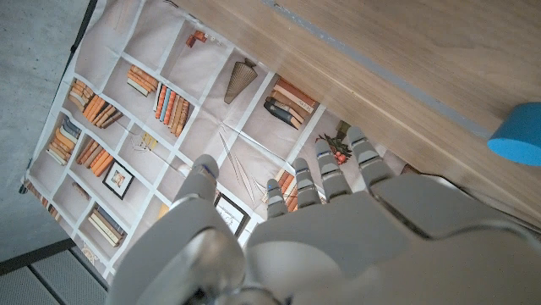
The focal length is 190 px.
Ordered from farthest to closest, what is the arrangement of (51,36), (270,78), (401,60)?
(51,36)
(270,78)
(401,60)

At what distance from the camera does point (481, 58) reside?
6.09 inches

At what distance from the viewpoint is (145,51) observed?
25.18 inches

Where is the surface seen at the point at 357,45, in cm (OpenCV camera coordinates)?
(11.4, -12.8, 23.4)

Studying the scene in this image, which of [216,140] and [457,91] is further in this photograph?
[216,140]

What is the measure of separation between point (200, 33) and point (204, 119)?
0.250 meters

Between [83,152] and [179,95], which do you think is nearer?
[179,95]

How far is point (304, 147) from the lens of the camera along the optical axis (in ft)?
1.685

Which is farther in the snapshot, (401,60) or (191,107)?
(191,107)

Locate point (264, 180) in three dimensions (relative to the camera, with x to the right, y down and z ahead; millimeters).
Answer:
(-6, 58, 528)

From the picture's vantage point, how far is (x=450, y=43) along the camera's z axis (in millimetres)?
160

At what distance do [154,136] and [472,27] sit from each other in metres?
0.710

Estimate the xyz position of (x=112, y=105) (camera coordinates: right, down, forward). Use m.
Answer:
(-0.546, -0.169, 0.670)

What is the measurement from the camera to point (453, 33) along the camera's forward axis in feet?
0.499

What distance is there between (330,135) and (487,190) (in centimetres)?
29.9

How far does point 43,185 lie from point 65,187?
0.389 ft

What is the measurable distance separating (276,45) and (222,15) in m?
0.162

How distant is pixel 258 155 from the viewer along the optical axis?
0.536 m

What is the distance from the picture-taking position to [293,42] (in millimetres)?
330

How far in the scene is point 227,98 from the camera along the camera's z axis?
0.563 m

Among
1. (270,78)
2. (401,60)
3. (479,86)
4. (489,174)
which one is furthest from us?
(270,78)

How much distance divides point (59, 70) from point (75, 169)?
374 mm

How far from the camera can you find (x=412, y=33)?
0.175 metres
